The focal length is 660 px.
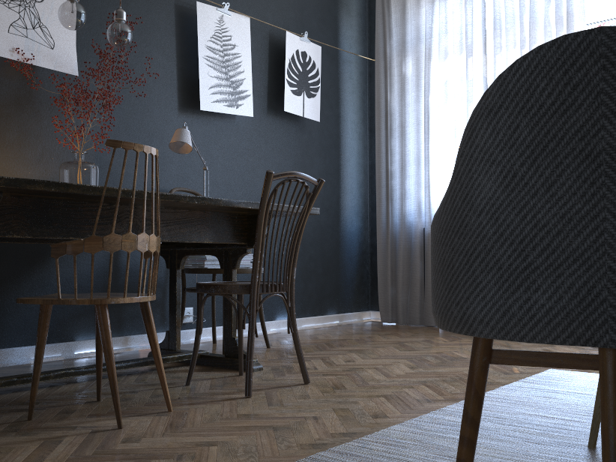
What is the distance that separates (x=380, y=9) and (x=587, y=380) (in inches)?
142

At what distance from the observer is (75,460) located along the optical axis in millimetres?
1605

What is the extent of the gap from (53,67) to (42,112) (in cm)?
23

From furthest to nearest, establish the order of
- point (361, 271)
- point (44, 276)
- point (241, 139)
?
point (361, 271) → point (241, 139) → point (44, 276)

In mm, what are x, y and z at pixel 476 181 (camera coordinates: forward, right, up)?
(1100, 279, 82)

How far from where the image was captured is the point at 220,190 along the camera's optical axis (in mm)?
4237

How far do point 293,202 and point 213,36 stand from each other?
1.31 metres

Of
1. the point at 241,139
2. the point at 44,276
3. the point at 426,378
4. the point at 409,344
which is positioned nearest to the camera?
the point at 426,378

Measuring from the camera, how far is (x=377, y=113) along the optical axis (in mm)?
5312

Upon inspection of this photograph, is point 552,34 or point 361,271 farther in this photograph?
point 361,271

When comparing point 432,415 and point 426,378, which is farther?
point 426,378

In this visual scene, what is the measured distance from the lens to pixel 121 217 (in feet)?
8.06

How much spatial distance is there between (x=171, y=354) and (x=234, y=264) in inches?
19.9

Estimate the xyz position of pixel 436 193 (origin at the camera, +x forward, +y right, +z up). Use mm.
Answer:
(5013, 967, 285)

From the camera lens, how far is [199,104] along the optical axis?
412 centimetres

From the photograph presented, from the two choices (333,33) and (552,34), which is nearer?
(552,34)

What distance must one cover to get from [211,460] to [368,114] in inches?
171

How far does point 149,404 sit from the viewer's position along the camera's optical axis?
224 centimetres

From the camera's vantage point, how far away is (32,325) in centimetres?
322

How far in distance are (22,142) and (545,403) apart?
2.60m

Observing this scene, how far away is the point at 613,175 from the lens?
0.96m

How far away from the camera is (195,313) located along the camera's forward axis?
13.2 feet

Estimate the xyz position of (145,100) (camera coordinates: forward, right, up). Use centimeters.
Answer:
(380, -93, 75)
